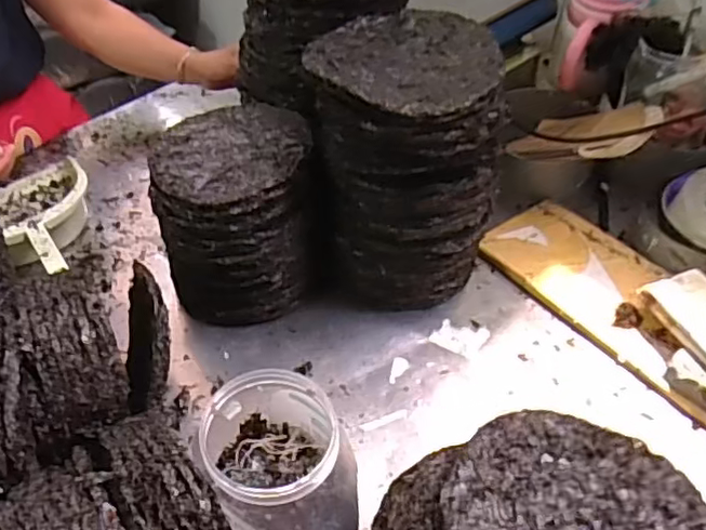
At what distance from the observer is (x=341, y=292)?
2.875 ft

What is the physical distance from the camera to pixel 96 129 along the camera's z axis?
1.095m

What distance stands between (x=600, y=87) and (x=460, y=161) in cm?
40.4

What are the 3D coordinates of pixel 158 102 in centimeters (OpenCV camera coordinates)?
(-35.2, -29.4, 113.8)

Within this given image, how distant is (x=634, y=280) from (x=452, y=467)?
0.462m

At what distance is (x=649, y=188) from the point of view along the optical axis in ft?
3.066

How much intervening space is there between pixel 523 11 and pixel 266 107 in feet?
1.459

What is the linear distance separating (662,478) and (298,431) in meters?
0.289

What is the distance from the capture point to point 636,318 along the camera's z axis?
2.721 feet

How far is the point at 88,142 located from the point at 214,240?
0.501 meters

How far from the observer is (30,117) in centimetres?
103.6

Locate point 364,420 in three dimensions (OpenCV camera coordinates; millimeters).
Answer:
(10, 176, 754)

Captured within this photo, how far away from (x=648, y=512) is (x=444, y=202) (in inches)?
13.47

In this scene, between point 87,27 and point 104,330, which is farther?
point 87,27

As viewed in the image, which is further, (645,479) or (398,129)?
(398,129)

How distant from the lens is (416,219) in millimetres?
730

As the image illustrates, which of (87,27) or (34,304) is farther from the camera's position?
(87,27)

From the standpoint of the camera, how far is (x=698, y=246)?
0.859 m

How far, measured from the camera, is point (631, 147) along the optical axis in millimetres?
908

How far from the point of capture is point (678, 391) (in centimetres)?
76.9

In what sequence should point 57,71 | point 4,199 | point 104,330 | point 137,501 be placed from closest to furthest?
point 137,501 → point 104,330 → point 4,199 → point 57,71

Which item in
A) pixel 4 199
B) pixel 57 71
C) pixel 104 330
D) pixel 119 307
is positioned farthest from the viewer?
pixel 57 71

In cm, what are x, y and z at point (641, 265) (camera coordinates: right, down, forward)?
(34.8, 0.1, 88.8)
